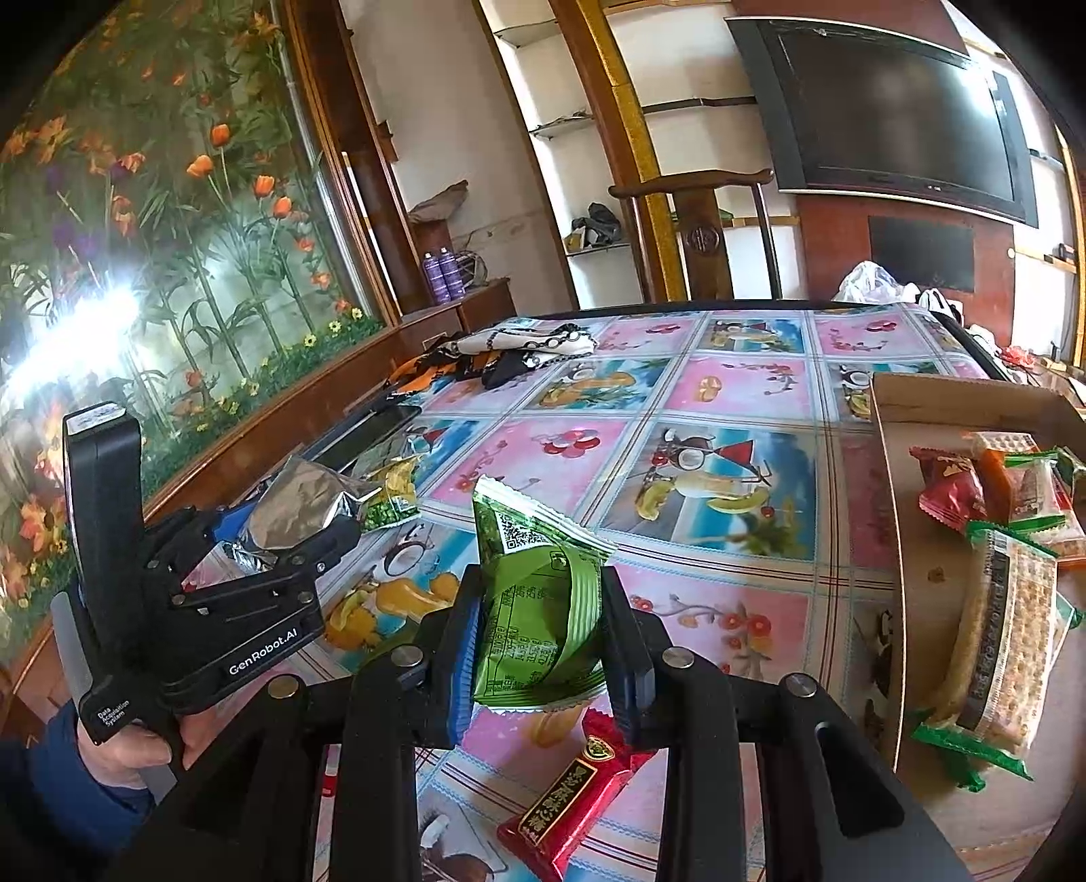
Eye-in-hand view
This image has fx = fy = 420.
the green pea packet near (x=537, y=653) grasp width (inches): 1
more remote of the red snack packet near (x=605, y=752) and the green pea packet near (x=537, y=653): red snack packet
